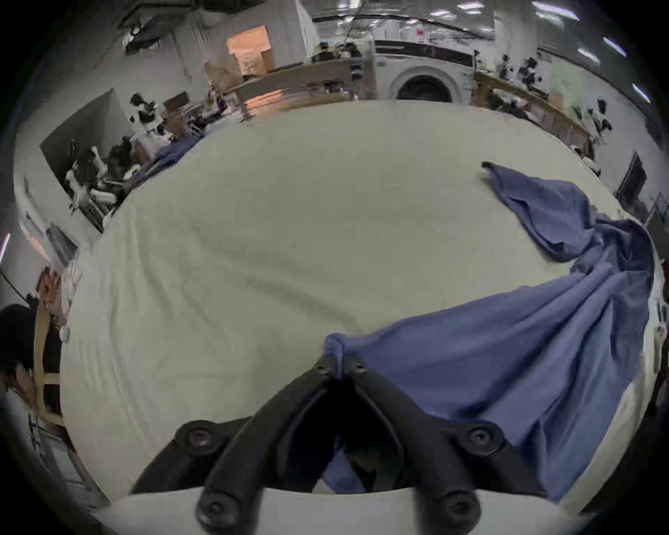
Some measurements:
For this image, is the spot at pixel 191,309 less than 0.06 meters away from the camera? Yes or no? No.
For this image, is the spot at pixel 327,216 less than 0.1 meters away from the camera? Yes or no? No.
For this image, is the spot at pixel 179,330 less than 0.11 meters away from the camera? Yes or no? No.
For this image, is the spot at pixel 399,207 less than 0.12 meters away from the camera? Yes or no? No.
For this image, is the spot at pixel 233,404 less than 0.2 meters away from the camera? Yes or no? Yes.
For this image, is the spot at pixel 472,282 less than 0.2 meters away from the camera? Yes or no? Yes.
